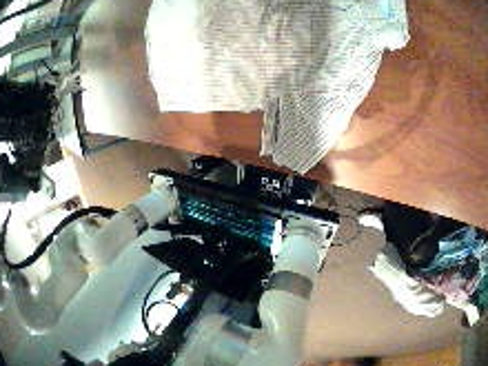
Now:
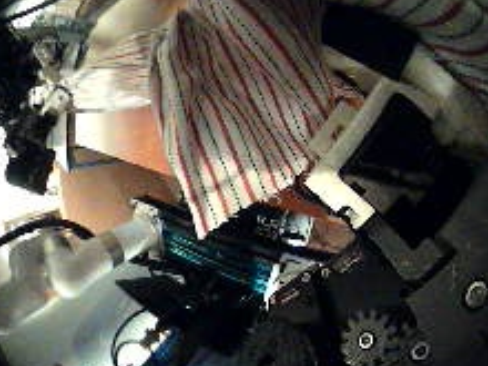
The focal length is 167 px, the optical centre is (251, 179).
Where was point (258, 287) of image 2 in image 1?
[264, 240]
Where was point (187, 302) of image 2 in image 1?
[205, 258]
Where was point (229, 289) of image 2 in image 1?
[241, 244]
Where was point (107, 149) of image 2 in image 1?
[117, 130]
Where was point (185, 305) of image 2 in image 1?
[203, 260]
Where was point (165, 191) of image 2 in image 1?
[178, 163]
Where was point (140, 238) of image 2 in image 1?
[160, 206]
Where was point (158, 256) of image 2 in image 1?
[177, 220]
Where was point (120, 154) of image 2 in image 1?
[131, 133]
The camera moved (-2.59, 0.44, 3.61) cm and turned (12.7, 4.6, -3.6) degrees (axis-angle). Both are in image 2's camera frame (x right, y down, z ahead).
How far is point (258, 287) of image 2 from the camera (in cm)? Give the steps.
Same point in image 1: (264, 240)
Lens distortion: too large to triangulate
Depth by eye ≈ 36.3 cm
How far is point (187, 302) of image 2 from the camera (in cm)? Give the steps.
Same point in image 1: (205, 258)
Lens distortion: too large to triangulate
Depth by eye ≈ 31.2 cm
